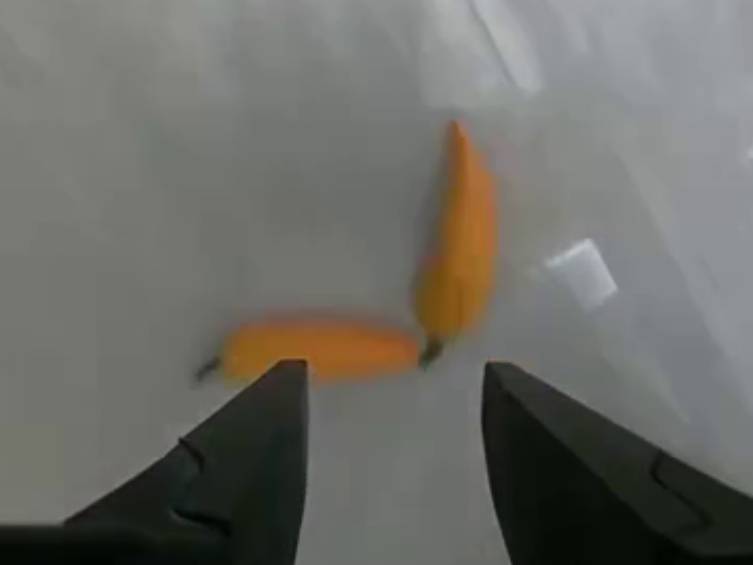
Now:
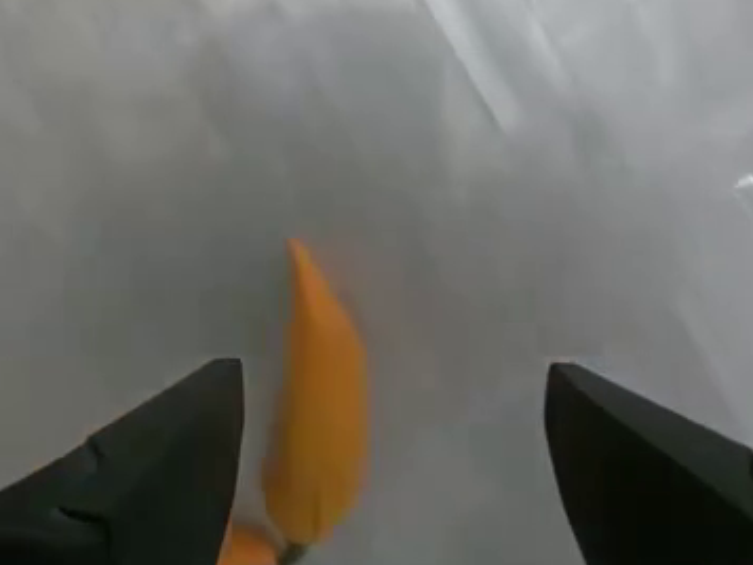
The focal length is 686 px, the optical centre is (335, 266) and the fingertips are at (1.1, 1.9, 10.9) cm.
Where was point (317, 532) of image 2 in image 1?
[459, 326]
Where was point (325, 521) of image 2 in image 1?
[466, 317]
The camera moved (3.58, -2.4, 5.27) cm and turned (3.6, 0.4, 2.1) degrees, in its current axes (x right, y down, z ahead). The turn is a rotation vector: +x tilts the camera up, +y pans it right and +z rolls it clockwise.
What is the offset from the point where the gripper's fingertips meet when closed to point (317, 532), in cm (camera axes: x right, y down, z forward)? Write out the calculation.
In image 1: (459, 326)
Lens distortion: small
Corrected for the turn = (459, 326) rotated by (-3.6, -0.4, -2.1) degrees = (458, 365)
Shift in y = 365 − 532 = -167 px
Pixels from centre = 365 − 266 = 99 px
Depth = (focal length × move down − pixels from centre × move ahead) / shift = (686 × (-2.4) − 99 × 5.27) / (-167) = (-1646.4 − 521.73) / (-167) = -2168.13 / (-167) = 13.0 cm
Right of the camera = (x − centre x) × depth / focal length = (317 − 335) × 13.0 / 686 = -0.3 cm
Down from the camera = (y − centre y) × depth / focal length = (532 − 266) × 13.0 / 686 = 5.0 cm
Offset = (right, down, depth) − fingertips = (-0.3, 5.0, 13.0) − (1.1, 1.9, 10.9) = (-1.4, 3.1, 2.1) cm
Would the fingertips close on that exact spot? no
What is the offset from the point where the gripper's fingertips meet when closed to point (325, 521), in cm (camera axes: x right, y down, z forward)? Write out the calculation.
In image 1: (466, 317)
Lens distortion: small
Corrected for the turn = (466, 317) rotated by (-3.6, -0.4, -2.1) degrees = (464, 356)
Shift in y = 356 − 521 = -165 px
Pixels from centre = 356 − 266 = 90 px
Depth = (focal length × move down − pixels from centre × move ahead) / shift = (686 × (-2.4) − 90 × 5.27) / (-165) = (-1646.4 − 474.3) / (-165) = -2120.7 / (-165) = 12.9 cm
Right of the camera = (x − centre x) × depth / focal length = (325 − 335) × 12.9 / 686 = -0.2 cm
Down from the camera = (y − centre y) × depth / focal length = (521 − 266) × 12.9 / 686 = 4.8 cm
Offset = (right, down, depth) − fingertips = (-0.2, 4.8, 12.9) − (1.1, 1.9, 10.9) = (-1.3, 2.9, 2.0) cm
Would the fingertips close on that exact spot? no
